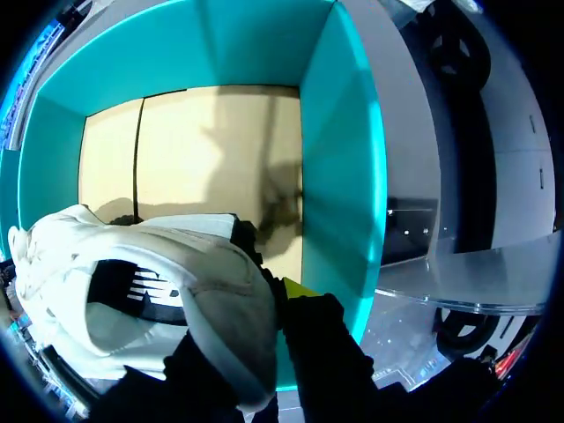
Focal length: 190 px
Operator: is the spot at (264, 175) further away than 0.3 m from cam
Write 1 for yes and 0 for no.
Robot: 0
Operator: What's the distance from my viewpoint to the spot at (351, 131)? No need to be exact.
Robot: Estimated at 10 cm.
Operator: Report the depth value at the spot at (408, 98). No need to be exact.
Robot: Somewhere near 23 cm.
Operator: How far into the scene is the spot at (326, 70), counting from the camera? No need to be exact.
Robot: 12 cm from the camera.
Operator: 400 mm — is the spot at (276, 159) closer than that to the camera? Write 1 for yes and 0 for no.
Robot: 1
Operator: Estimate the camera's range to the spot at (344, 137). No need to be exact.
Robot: Roughly 11 cm from the viewpoint.
